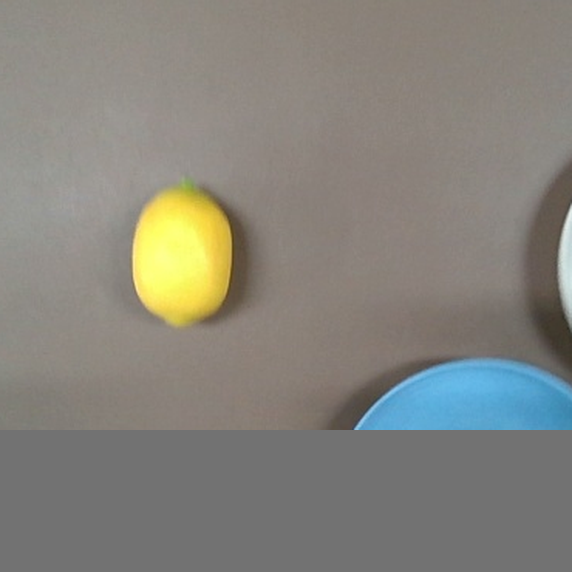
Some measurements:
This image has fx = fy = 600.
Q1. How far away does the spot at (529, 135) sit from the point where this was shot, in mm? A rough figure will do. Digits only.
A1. 417

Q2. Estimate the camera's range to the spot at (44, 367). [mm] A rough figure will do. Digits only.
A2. 419

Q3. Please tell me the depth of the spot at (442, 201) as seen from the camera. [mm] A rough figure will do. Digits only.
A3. 416

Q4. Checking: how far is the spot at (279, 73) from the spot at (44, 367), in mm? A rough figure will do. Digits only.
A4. 263

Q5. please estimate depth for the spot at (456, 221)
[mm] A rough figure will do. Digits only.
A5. 415

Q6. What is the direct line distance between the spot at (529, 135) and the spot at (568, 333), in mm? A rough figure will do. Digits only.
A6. 141

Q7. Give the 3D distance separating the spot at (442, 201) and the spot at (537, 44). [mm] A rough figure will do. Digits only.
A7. 127

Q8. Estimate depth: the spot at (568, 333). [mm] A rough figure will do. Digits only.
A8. 407

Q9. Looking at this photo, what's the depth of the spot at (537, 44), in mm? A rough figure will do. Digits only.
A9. 420

